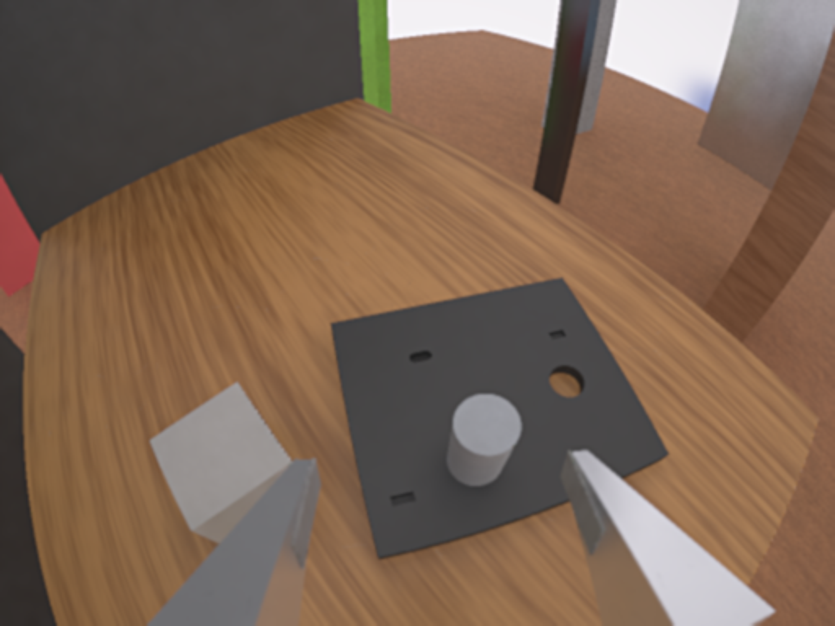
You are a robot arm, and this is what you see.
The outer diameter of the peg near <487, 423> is 1.2 inches.
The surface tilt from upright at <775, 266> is 0°.
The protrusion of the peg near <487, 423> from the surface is 1.8 inches.
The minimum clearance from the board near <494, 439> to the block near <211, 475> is 1.1 inches.
